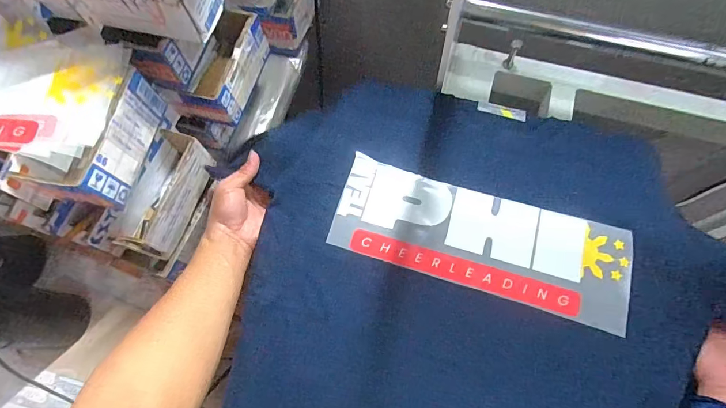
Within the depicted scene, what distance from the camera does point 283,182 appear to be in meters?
0.512

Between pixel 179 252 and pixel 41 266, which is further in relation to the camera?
pixel 41 266

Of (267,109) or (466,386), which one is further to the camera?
(267,109)

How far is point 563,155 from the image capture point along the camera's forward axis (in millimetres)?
540

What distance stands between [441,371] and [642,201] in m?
0.323

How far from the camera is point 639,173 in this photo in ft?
1.642

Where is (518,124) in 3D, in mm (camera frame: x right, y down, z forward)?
(217, -112, 556)

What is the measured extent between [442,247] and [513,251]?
84mm

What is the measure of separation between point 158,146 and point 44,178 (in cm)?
13.3

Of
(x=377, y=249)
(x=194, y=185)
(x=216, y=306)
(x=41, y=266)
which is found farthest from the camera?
(x=41, y=266)

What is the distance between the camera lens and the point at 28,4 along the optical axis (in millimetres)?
456

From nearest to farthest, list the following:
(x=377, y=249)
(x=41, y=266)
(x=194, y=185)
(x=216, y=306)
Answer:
(x=216, y=306)
(x=377, y=249)
(x=194, y=185)
(x=41, y=266)

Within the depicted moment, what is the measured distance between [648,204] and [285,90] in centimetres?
60.4

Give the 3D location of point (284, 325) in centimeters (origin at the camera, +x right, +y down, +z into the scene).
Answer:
(-9.2, 14.2, 46.3)

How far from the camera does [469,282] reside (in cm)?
46.9

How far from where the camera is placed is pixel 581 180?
52.6 centimetres

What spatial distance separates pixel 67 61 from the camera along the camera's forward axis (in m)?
0.470

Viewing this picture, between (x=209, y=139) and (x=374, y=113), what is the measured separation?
279 millimetres

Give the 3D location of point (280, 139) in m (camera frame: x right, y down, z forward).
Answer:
(-0.110, -0.086, 0.531)

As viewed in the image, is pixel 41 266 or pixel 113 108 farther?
pixel 41 266

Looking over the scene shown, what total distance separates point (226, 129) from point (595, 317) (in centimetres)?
60.5

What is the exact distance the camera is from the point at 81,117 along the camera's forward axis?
1.482ft

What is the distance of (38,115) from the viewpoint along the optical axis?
1.449ft
